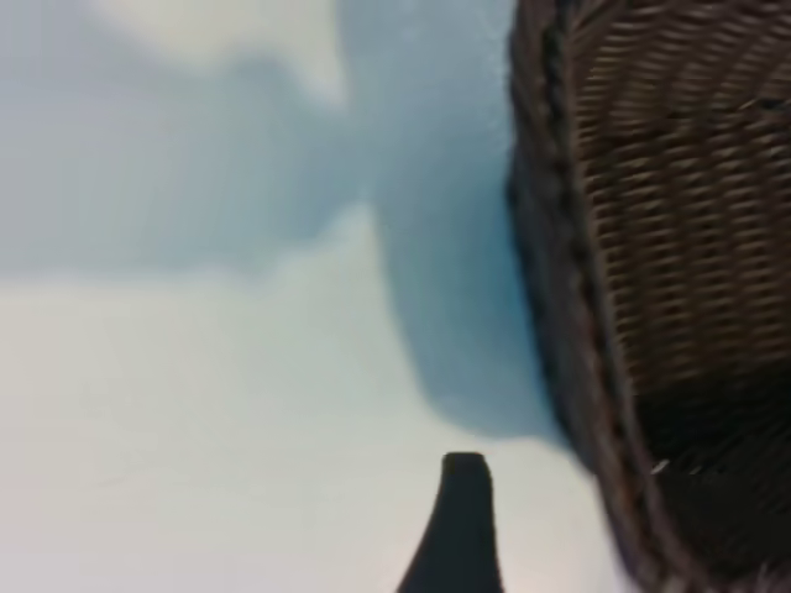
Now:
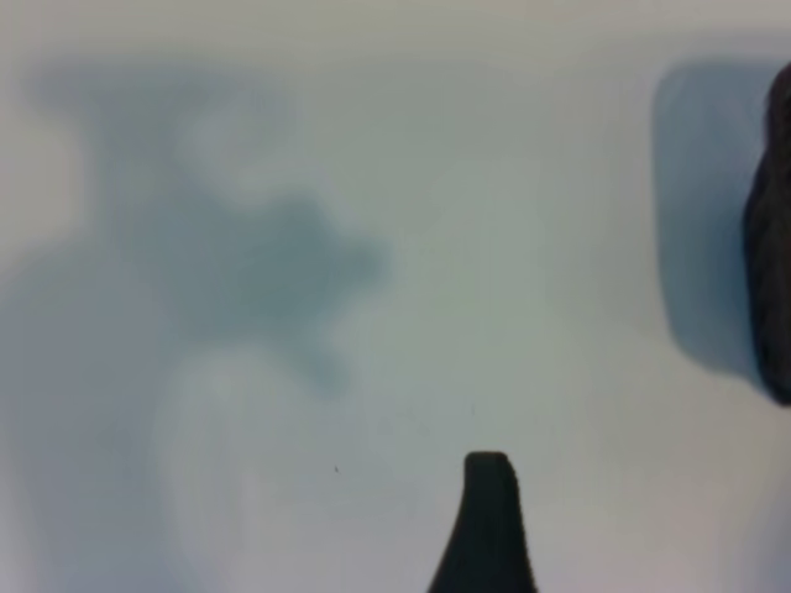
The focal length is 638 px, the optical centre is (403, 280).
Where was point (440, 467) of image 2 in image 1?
out of view
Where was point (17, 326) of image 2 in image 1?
out of view
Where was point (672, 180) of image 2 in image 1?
[439, 117]
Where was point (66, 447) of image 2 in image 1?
out of view
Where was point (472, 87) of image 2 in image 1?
out of view
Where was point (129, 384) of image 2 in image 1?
out of view
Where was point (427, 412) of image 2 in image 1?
out of view
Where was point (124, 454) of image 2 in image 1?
out of view
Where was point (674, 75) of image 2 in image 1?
out of view
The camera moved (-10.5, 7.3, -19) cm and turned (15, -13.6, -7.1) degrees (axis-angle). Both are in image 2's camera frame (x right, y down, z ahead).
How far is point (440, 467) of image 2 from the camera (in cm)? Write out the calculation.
In image 1: out of view, so can't triangulate
Estimated depth ≈ 37.0 cm
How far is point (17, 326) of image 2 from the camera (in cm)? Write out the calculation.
In image 1: out of view, so can't triangulate
Estimated depth ≈ 37.1 cm
